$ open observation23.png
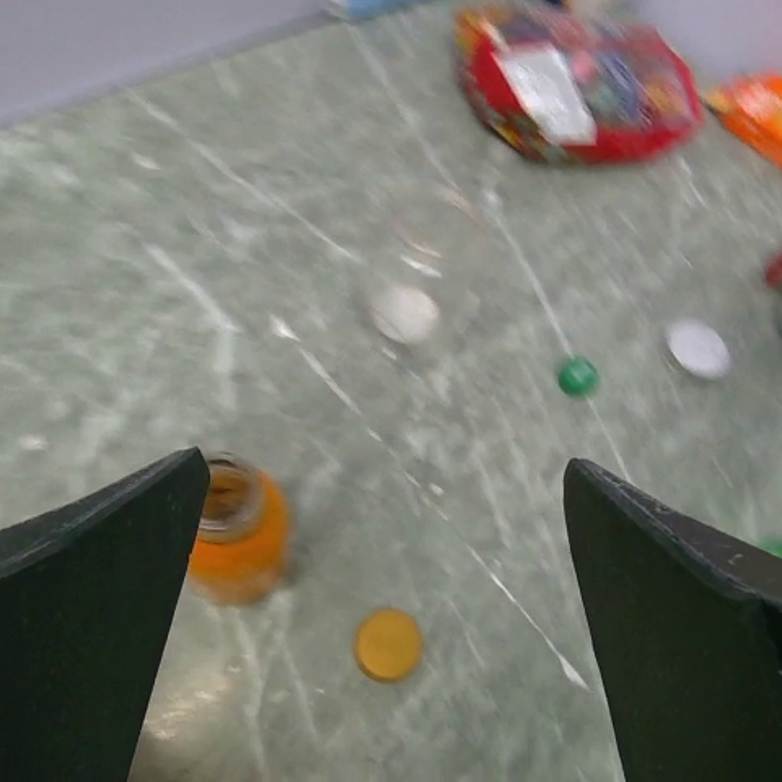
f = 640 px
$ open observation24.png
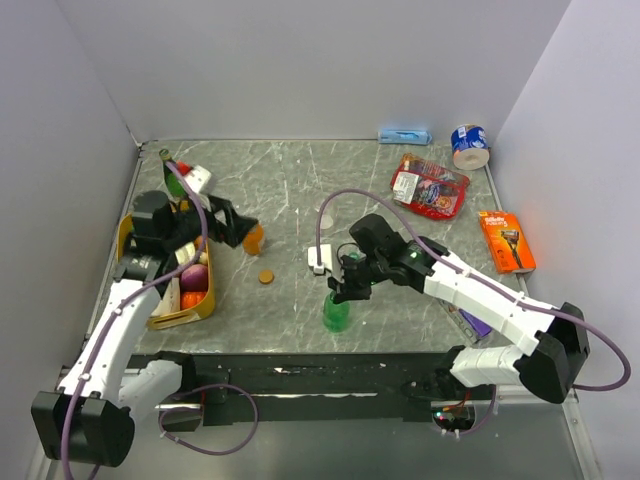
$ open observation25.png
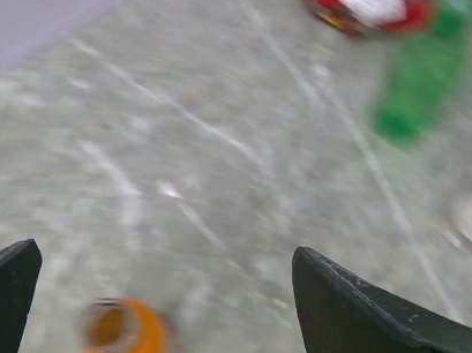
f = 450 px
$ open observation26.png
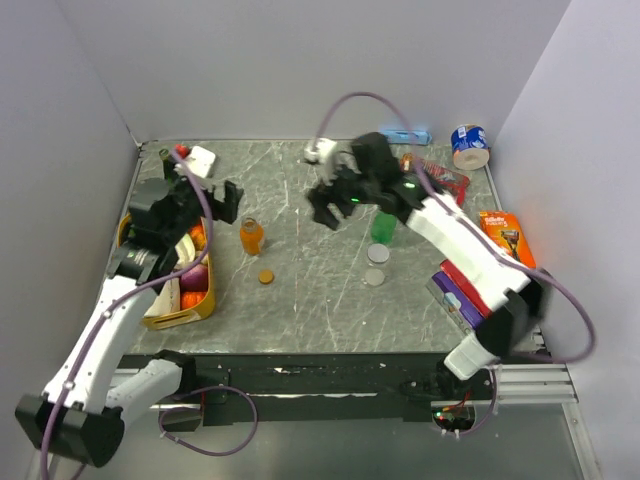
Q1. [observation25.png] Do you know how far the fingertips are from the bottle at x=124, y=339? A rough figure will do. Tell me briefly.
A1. Close to 7 in.

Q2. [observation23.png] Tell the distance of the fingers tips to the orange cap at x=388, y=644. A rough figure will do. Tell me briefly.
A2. About 10 in.

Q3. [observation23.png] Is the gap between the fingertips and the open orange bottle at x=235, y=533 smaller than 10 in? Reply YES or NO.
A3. YES

